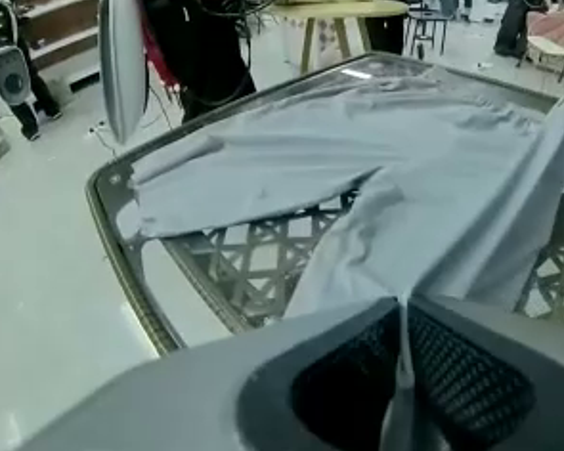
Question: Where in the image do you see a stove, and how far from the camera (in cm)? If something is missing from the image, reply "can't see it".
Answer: can't see it

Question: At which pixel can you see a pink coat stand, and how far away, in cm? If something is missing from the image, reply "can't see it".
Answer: can't see it

Question: tabletop visible? Return a boolean.
Answer: true

